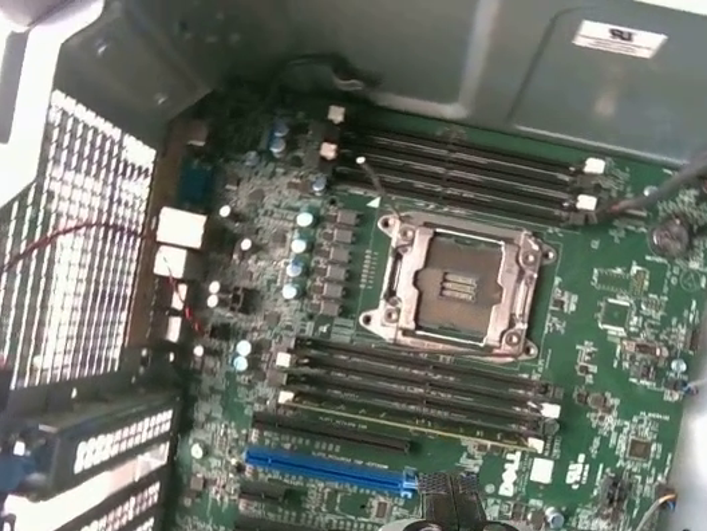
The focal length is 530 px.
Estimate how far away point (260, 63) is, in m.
0.276
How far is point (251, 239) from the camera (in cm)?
30.2
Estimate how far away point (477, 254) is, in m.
0.302
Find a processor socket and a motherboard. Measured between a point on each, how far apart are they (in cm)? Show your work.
Processor socket: pixel (459, 278), depth ≈ 30.2 cm
Motherboard: pixel (418, 302), depth ≈ 30.1 cm
Difference across the image ≈ 2.7 cm
Depth difference = 30.2 - 30.1 = 0.1 cm
Straight-line distance = √(difference across the image² + depth difference²) = √(2.7² + 0.1²) = 2.7 cm
